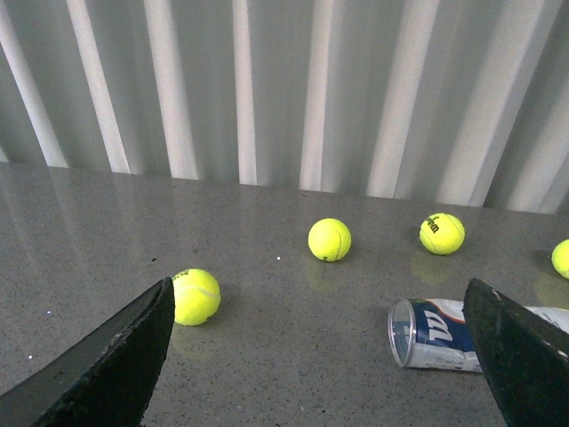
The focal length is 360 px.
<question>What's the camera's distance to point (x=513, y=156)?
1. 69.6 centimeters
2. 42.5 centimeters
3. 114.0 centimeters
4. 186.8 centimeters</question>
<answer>1</answer>
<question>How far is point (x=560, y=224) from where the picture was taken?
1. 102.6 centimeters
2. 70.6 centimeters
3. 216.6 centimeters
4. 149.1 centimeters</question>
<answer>2</answer>
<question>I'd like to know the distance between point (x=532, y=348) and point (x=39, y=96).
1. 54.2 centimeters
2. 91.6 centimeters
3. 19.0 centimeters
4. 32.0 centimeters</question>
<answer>2</answer>
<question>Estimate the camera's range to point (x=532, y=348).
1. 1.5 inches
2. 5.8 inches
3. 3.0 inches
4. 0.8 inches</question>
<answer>3</answer>
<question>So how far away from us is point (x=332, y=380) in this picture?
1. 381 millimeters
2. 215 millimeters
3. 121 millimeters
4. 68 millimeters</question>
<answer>1</answer>
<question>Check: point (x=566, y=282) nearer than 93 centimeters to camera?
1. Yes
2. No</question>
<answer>1</answer>
